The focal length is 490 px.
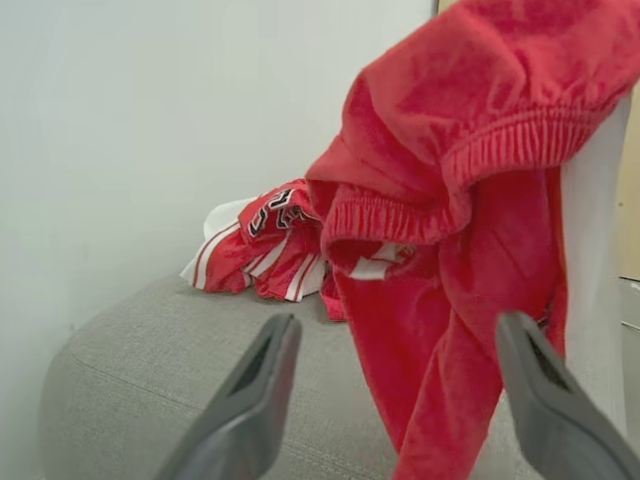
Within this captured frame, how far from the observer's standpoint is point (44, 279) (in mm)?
607

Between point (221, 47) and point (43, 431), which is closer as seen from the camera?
point (43, 431)

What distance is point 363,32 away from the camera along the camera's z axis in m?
1.155

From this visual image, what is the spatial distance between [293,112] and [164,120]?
32.0 centimetres

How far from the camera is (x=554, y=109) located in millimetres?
143

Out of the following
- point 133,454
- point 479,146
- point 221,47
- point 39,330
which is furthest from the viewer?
point 221,47

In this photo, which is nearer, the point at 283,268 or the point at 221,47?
the point at 283,268

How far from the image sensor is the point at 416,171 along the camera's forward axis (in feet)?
0.602

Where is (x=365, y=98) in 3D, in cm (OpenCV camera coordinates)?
(1.8, -5.3, 18.8)

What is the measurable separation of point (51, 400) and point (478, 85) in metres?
0.494

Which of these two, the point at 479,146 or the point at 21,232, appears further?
the point at 21,232

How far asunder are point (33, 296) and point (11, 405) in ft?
0.436

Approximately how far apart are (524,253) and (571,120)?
0.062 metres

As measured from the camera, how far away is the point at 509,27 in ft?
0.512

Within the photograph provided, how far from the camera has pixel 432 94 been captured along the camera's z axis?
0.167 m

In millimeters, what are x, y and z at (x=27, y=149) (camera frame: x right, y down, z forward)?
(-311, -95, 569)

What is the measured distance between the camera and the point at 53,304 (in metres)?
0.623

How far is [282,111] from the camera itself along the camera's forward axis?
950mm

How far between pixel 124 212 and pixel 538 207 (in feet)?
2.010

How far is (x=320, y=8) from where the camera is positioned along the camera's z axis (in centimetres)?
99.5

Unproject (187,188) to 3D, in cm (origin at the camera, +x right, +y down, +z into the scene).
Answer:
(-19.9, -7.7, 78.3)

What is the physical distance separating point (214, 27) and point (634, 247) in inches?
48.57

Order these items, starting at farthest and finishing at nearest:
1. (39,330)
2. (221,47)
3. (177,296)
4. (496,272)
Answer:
(221,47), (39,330), (177,296), (496,272)
